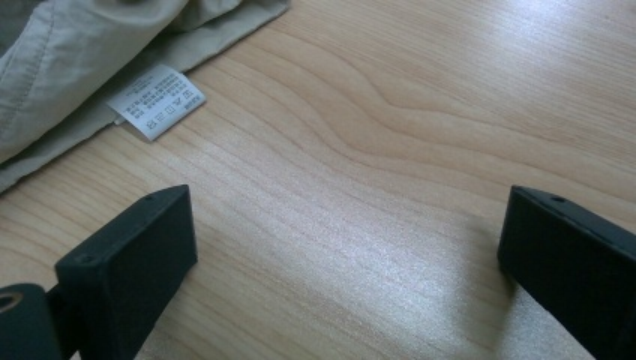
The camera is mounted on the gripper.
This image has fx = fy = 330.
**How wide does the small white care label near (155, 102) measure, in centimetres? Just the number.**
2.6

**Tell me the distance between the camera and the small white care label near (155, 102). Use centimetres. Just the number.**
12.0

